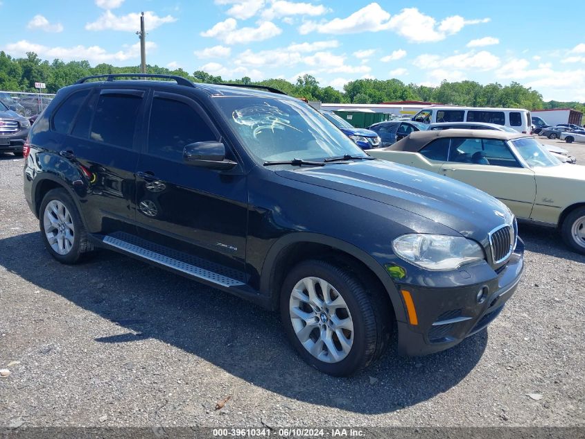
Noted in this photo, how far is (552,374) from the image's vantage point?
10.9 feet

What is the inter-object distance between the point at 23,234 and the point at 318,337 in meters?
4.66

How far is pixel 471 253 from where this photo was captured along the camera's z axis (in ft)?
9.74

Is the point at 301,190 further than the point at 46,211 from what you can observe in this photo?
No

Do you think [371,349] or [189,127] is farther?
[189,127]

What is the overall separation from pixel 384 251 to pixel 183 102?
223 cm

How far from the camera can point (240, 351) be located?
11.4 ft

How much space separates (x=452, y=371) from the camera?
10.9 feet

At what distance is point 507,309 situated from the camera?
172 inches

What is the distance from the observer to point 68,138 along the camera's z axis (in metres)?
4.82

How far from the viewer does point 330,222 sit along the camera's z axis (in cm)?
303

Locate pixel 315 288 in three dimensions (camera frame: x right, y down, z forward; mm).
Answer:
(153, 470, 3192)

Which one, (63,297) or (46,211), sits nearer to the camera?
(63,297)

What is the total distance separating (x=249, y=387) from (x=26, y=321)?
6.67ft

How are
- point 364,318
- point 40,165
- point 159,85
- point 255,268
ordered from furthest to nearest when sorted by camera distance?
point 40,165 > point 159,85 > point 255,268 > point 364,318

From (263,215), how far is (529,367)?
2216 mm

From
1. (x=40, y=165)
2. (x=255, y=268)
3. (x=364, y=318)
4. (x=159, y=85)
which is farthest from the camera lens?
(x=40, y=165)

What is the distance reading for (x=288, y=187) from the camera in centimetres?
329

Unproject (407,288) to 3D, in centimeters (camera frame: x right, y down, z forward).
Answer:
(68, 41, 278)

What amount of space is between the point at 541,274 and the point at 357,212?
11.5 feet

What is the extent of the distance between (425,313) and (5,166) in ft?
41.7

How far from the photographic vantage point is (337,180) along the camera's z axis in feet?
11.0

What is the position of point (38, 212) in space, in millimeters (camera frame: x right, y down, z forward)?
(-2812, -77, 5205)
